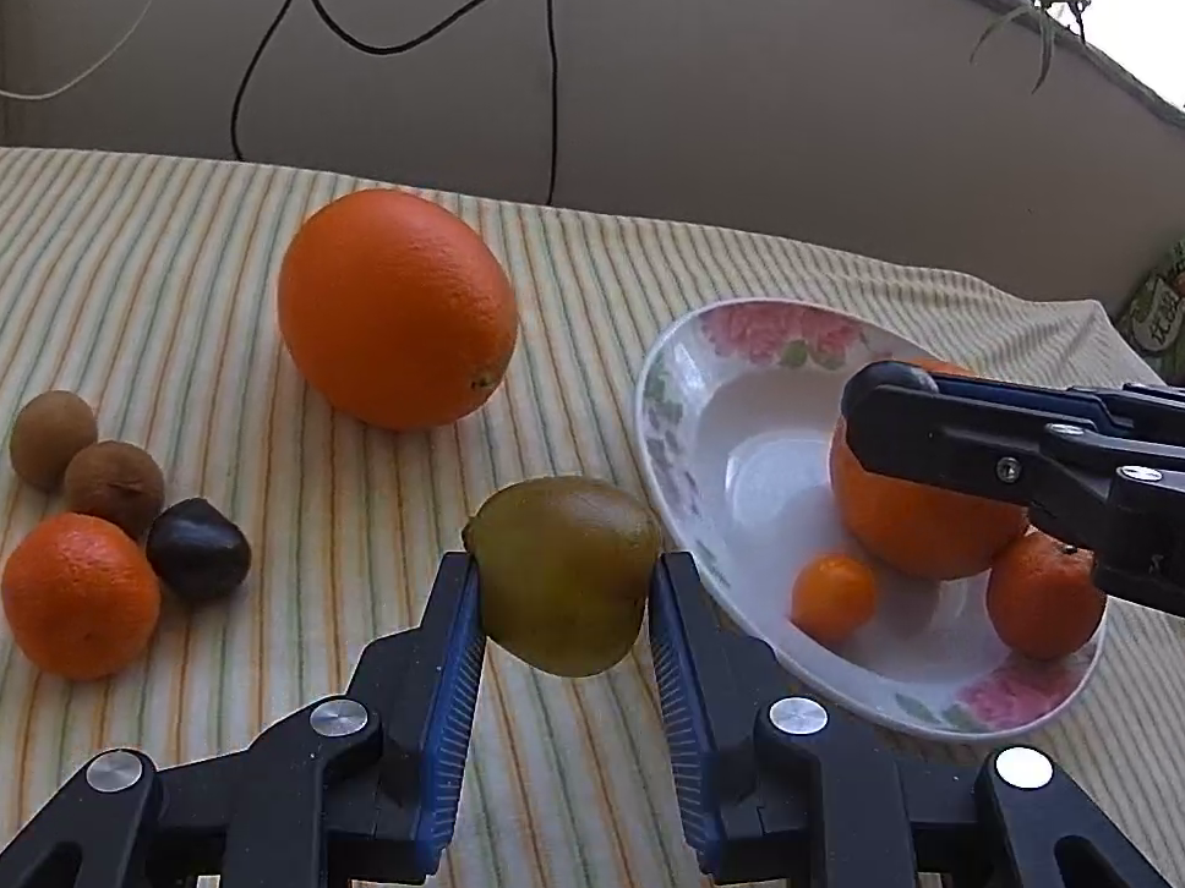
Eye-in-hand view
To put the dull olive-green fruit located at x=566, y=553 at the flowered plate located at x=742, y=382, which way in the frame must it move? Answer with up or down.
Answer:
up
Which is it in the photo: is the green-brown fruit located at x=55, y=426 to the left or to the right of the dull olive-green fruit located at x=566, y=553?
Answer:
left
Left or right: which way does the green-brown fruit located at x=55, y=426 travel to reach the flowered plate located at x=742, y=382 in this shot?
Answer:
right
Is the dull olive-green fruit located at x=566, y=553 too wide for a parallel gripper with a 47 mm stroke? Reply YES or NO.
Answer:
NO
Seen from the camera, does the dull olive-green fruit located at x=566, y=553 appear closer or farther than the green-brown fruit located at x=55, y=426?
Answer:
closer
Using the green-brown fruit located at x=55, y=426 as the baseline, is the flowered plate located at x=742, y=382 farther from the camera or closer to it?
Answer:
farther
